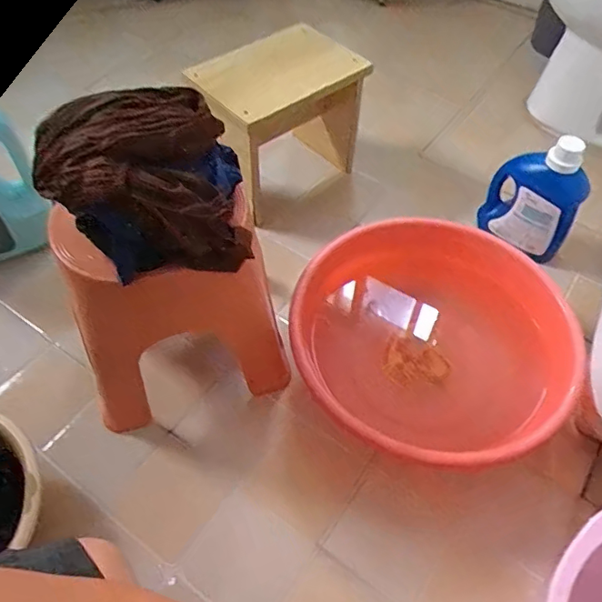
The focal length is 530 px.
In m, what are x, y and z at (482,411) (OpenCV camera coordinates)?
(0.310, 0.189, 0.911)

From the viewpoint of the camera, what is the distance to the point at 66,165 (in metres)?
0.572

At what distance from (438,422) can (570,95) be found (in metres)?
0.977

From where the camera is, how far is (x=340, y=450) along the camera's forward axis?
0.895 m

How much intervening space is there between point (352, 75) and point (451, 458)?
74.5 centimetres

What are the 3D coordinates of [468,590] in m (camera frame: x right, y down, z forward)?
(0.247, 0.426, 0.783)

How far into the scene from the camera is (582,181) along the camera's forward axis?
1.009 metres

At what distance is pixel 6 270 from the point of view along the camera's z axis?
1.014 m

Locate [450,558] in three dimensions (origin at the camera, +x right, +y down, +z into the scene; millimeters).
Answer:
(225, 387, 800)

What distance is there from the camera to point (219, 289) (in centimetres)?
73.4

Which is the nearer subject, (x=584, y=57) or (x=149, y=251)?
(x=149, y=251)

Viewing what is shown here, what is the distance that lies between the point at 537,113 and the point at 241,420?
44.87 inches

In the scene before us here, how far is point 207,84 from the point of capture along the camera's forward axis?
943 mm

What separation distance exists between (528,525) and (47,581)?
0.813 meters

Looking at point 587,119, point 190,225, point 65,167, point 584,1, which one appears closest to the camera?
point 65,167

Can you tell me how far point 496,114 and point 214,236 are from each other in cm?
104.8

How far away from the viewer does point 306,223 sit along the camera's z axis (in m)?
1.392

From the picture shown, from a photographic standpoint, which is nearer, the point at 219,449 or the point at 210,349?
the point at 210,349

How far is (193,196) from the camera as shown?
0.628 metres

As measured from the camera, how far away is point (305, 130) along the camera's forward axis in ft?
3.679

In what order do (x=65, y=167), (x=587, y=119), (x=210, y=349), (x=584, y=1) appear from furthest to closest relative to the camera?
1. (x=587, y=119)
2. (x=584, y=1)
3. (x=210, y=349)
4. (x=65, y=167)

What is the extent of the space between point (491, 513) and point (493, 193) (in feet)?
2.134

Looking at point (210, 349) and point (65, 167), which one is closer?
point (65, 167)
